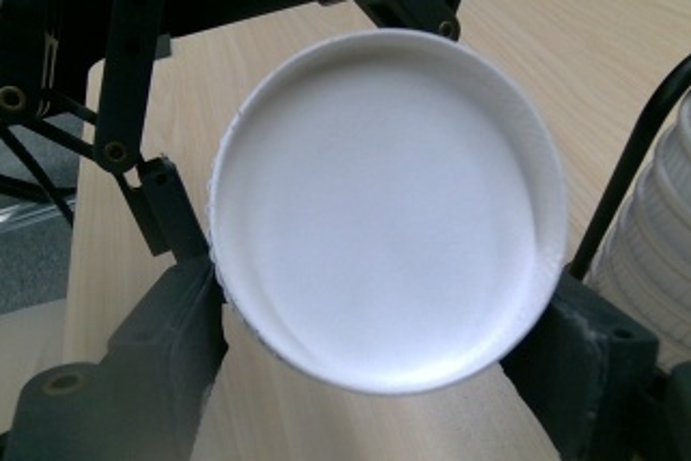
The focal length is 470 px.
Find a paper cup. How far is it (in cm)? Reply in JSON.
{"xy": [388, 203], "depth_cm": 7.6}
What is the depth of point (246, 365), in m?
0.234
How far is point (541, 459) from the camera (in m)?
0.190
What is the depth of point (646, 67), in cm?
33.9
